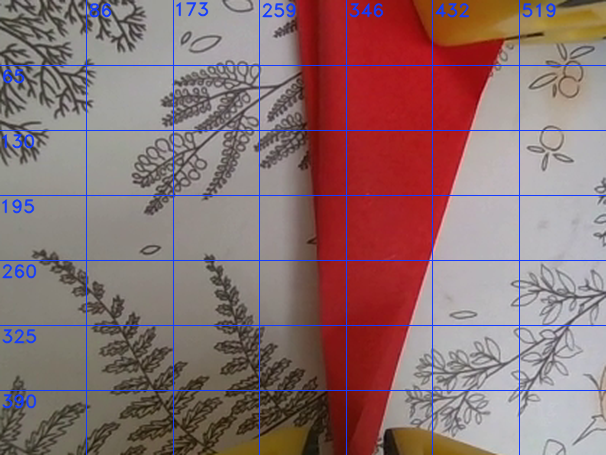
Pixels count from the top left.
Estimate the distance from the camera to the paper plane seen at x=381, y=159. 11.0 cm
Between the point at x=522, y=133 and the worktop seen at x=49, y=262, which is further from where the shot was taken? The point at x=522, y=133
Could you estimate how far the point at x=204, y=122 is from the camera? 10.6 cm
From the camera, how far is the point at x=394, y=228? 11.0 cm
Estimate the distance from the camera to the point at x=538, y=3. 7.9 cm
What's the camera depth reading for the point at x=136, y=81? 10.4 cm
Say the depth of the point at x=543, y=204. 11.8 cm
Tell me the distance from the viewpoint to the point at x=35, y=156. 10.0 cm
